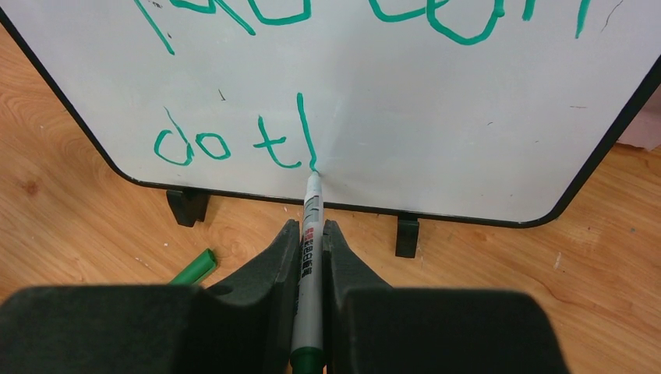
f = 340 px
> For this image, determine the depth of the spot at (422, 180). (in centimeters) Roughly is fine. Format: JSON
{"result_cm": 20}
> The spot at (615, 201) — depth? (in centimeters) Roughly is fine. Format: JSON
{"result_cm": 22}
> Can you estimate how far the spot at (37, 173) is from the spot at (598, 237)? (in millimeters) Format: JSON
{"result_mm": 447}
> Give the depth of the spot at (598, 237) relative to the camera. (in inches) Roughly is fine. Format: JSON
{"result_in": 9}
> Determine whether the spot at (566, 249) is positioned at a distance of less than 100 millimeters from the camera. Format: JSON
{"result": false}
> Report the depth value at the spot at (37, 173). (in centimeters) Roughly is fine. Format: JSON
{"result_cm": 29}
